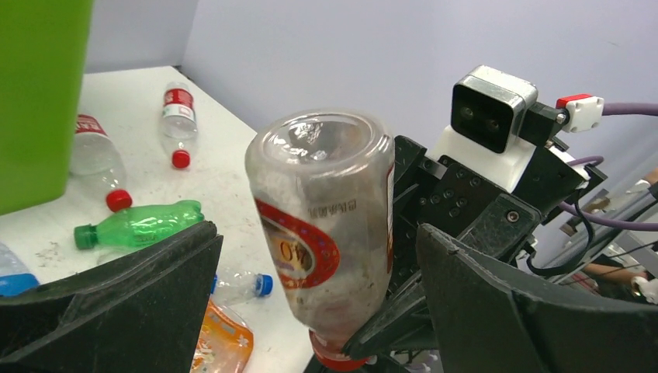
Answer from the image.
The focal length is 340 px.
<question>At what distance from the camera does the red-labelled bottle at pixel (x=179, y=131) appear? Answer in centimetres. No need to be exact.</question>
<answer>The red-labelled bottle at pixel (x=179, y=131) is at a depth of 66 cm.</answer>
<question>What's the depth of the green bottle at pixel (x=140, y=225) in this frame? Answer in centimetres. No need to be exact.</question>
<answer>Along the camera's viewing axis, the green bottle at pixel (x=140, y=225) is 45 cm out.</answer>
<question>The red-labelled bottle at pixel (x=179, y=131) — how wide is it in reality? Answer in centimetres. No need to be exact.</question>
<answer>The red-labelled bottle at pixel (x=179, y=131) is roughly 7 cm across.</answer>
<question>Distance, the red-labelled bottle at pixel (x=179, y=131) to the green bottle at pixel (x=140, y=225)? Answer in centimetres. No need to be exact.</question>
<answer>The Euclidean distance from the red-labelled bottle at pixel (x=179, y=131) to the green bottle at pixel (x=140, y=225) measures 26 cm.</answer>
